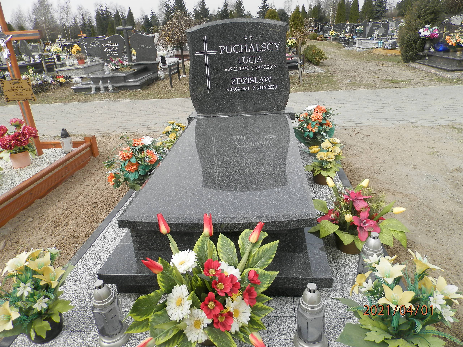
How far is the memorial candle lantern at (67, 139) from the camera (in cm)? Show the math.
Endpoints: (62, 128), (69, 152)
Physical size ~ 24.1 cm
Apparent size = sqrt((69 - 62)**2 + (152 - 128)**2) = 25 px
Focal length ~ 330 px
Depth = focal length * physical size / apparent size = 330 * 24.1 / 25 = 318.1 cm
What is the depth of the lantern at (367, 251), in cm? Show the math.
Endpoints: (357, 275), (385, 249)
Physical size ~ 15.8 cm
Apparent size = sqrt((385 - 357)**2 + (275 - 249)**2) = 38 px
Depth = focal length * physical size / apparent size = 330 * 15.8 / 38 = 137.2 cm
